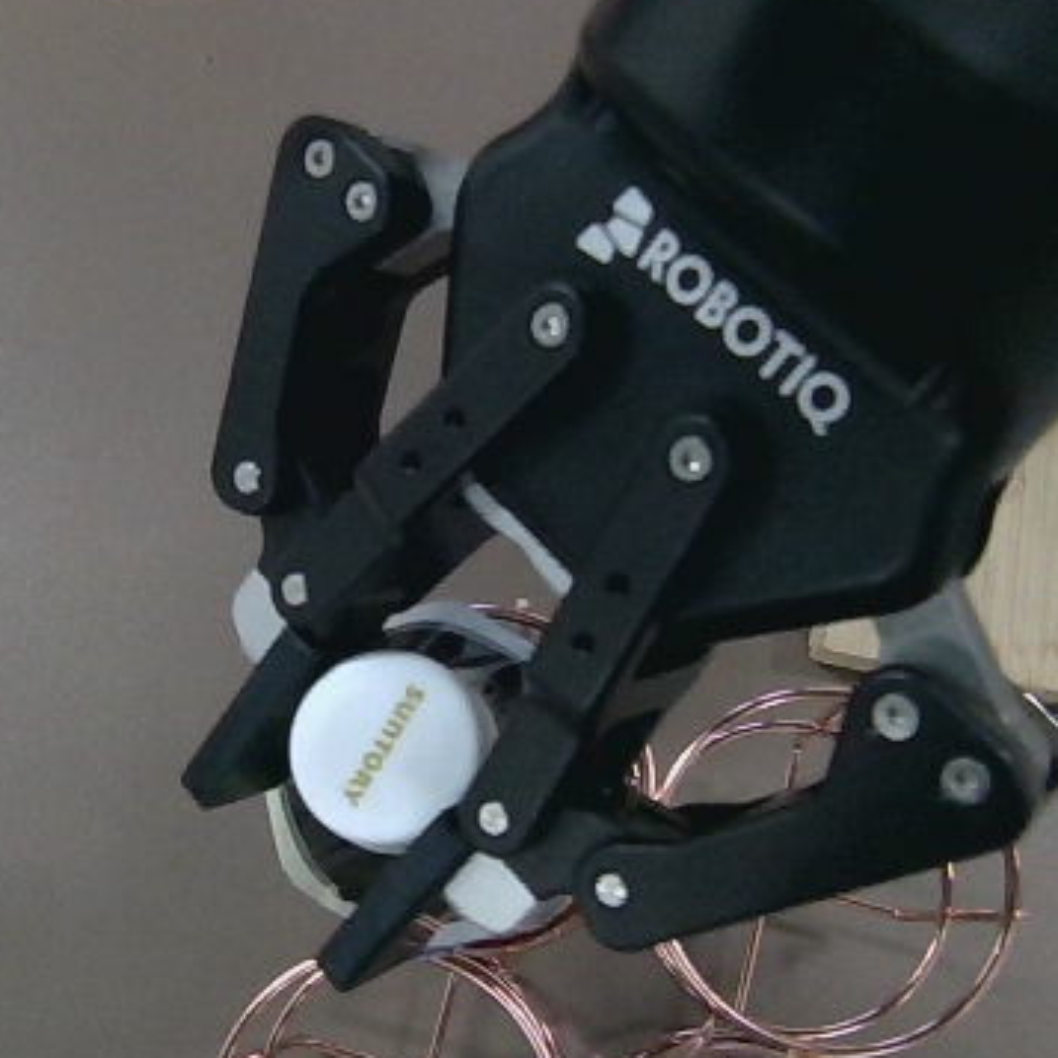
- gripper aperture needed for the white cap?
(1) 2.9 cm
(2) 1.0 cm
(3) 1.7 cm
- (1) 2.9 cm
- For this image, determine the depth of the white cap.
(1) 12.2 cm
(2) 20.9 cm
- (2) 20.9 cm
